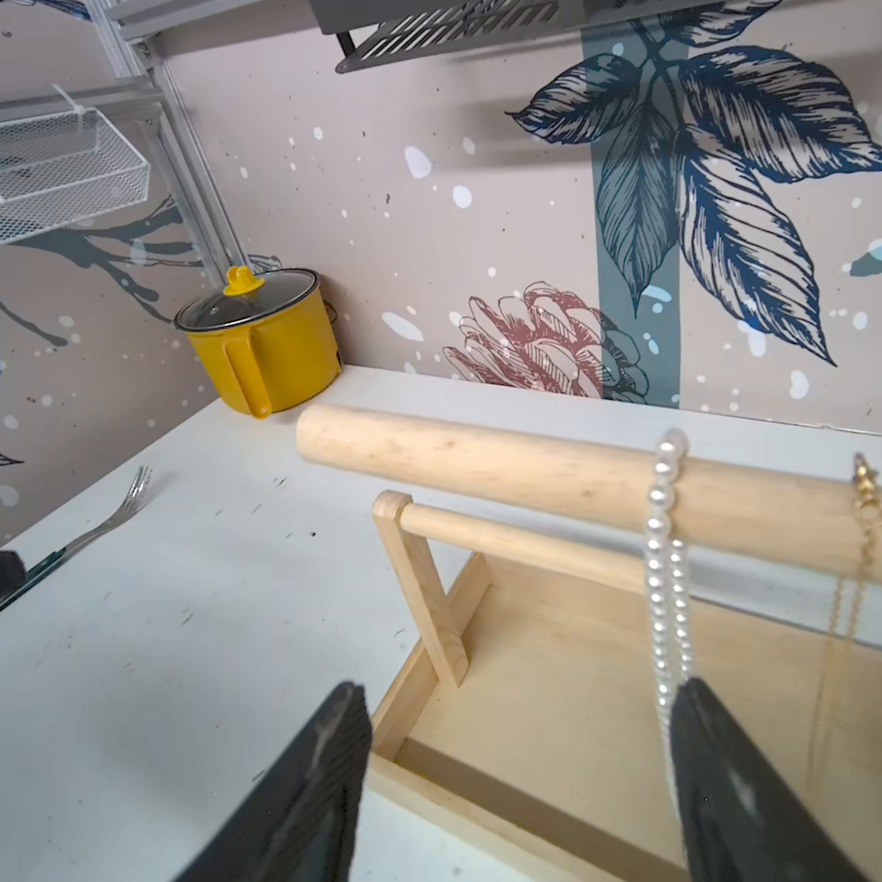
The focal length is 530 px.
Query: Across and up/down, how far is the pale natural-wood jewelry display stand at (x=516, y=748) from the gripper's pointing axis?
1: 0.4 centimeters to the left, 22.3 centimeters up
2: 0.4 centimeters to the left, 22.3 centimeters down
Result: 2
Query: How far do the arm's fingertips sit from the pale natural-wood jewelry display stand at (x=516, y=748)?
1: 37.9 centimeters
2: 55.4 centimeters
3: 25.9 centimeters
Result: 3
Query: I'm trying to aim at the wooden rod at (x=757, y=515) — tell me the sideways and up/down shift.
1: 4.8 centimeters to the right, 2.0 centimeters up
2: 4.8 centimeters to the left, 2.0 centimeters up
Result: 1
